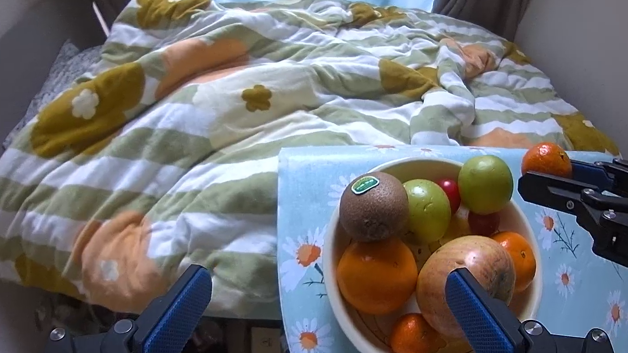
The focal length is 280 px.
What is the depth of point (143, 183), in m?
0.461
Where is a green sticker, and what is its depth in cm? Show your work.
Pixel: (367, 182)
Opposite edges: (351, 191), (376, 177)
Span in the image = √((376 - 351)² + (191 - 177)²) = 29 px
Actual span ≈ 1.9 cm
Distance from the camera = focal length · actual span / span in the image = 280 · 1.9 / 29 = 18.3 cm
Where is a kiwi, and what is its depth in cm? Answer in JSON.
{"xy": [372, 206], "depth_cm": 17.3}
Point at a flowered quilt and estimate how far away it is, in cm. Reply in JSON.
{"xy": [145, 172], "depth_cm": 46.5}
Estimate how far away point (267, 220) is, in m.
0.413
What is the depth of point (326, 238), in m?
0.203
